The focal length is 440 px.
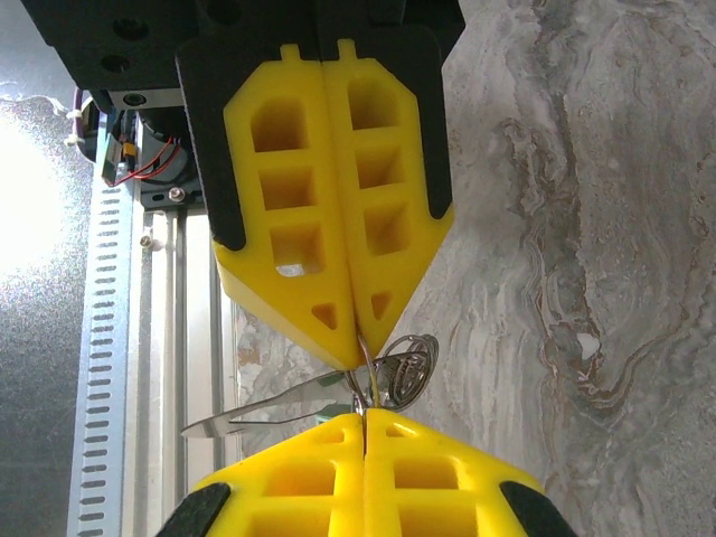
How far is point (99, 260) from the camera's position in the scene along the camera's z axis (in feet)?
1.270

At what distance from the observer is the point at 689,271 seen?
0.380 m

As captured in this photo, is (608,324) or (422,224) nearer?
(422,224)

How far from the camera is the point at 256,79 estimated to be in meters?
0.080

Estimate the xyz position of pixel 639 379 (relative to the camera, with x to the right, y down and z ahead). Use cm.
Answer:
(22.8, 9.0, 35.2)

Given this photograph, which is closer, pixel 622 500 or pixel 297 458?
pixel 297 458

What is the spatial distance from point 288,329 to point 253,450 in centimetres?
28.3

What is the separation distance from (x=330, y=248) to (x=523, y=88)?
1.412 feet

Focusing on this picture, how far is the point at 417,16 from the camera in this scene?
0.401ft

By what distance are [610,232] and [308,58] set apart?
1.274ft

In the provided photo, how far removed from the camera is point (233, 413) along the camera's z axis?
1.132ft

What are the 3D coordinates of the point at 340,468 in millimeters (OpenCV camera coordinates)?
(-3, 32, 69)

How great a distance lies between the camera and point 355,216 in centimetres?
8.8

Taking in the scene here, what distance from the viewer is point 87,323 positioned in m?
0.370

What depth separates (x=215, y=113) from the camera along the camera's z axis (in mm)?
78

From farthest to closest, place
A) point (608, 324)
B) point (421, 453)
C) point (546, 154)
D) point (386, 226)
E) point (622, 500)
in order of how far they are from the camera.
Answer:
point (546, 154) > point (608, 324) > point (622, 500) > point (386, 226) > point (421, 453)
